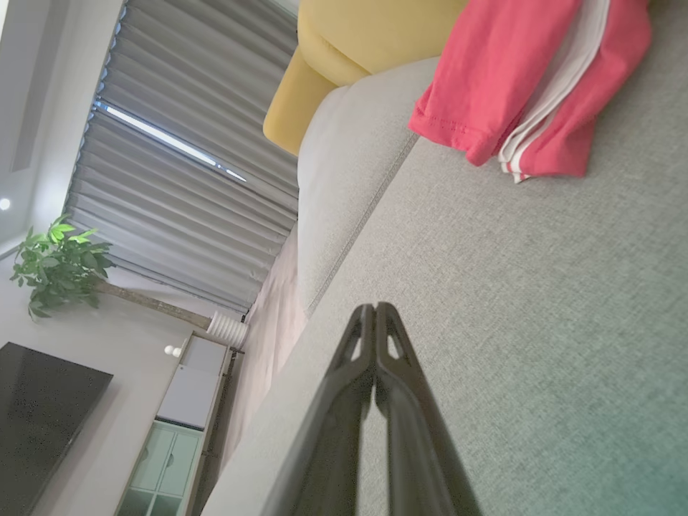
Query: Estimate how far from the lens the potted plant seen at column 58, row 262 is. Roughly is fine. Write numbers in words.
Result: two hundred eighty-nine centimetres
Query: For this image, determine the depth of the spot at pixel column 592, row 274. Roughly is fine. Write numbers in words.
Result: fourteen centimetres
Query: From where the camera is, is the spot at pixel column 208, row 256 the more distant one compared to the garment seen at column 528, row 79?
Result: yes
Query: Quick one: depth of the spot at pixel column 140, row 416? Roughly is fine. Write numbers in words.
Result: two hundred fifty-four centimetres
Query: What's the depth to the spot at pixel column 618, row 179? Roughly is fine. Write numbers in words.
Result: fifteen centimetres
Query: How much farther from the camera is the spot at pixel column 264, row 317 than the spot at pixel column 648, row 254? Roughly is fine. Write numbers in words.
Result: three hundred centimetres
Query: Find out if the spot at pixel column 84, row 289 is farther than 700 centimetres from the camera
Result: no
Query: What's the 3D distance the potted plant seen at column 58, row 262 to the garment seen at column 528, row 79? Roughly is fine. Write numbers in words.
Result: three hundred fifty-seven centimetres
